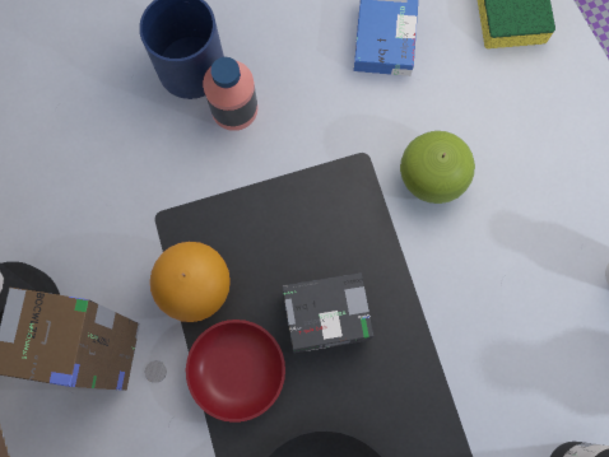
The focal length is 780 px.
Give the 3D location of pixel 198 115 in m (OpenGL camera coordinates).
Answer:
(-0.125, 0.133, -0.910)

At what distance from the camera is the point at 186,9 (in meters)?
0.86

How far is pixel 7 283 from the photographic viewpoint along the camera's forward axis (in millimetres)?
735

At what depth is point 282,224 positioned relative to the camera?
88.1 centimetres

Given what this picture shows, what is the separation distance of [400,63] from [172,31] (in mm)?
267

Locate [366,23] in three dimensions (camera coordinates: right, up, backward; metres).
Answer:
(0.071, 0.237, -0.902)

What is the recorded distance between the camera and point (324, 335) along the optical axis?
798mm

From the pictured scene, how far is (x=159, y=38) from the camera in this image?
891 mm

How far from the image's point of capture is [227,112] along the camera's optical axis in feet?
2.78

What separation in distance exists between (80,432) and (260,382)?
198 millimetres

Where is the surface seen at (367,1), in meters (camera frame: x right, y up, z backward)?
(0.074, 0.265, -0.908)

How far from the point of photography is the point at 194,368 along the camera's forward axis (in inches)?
32.79

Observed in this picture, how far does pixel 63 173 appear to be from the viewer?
0.90 metres

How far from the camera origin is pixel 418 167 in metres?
0.83
